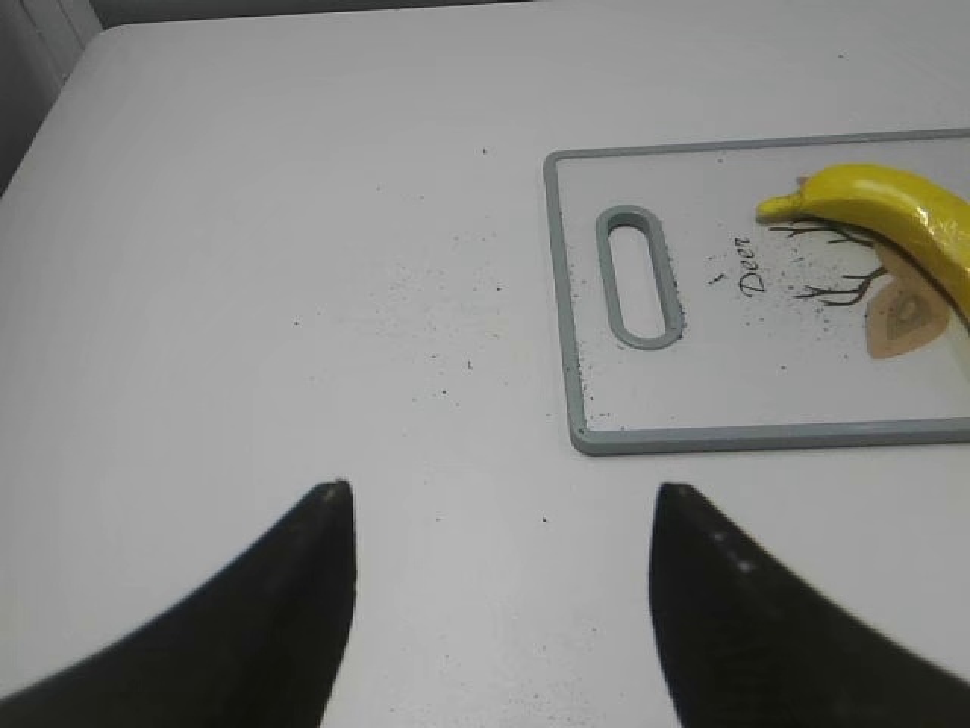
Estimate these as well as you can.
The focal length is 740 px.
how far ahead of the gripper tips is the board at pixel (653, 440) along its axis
approximately 22.5 cm
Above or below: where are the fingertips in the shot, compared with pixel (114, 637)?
above
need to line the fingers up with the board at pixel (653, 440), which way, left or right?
right
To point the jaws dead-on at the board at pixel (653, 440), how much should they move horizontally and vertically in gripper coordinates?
right by 7.7 cm; down by 10.1 cm
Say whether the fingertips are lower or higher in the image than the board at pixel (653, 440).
lower
